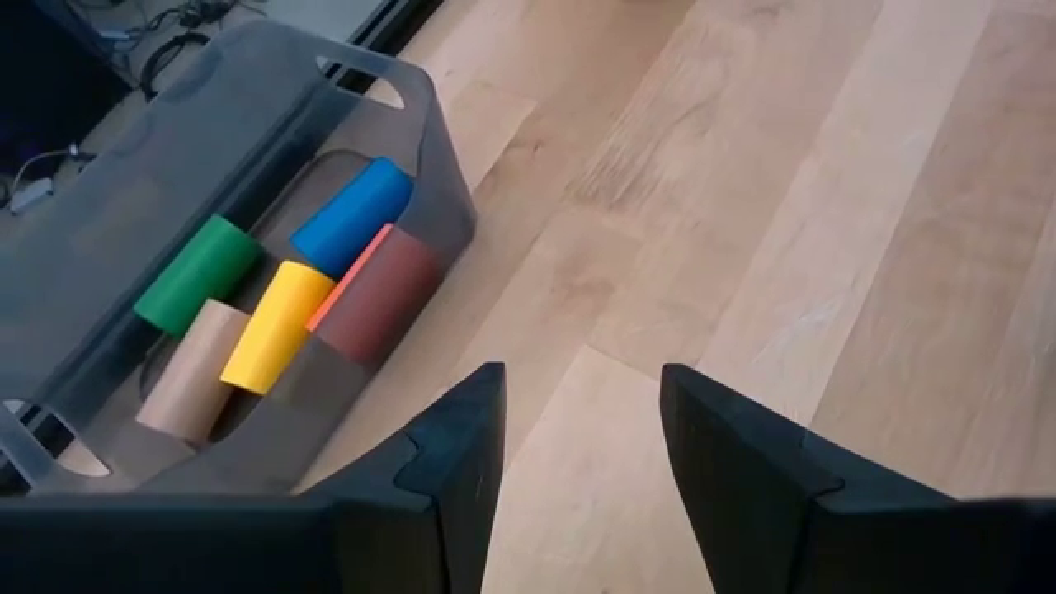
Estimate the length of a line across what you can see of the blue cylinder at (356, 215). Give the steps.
True size ~ 6.2 cm
Opposite edges: (309, 263), (401, 171)
Apparent size = sqrt((401 - 309)**2 + (263 - 171)**2) = 130 px
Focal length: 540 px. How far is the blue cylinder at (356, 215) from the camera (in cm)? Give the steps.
Distance = focal length * true size / apparent size = 540 * 6.2 / 130 = 25.8 cm
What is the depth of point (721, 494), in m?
0.078
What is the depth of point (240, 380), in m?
0.228
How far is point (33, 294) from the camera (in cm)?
23.7
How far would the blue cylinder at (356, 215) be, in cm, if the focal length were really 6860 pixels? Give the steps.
Distance = focal length * true size / apparent size = 6860 * 6.2 / 130 = 327.2 cm
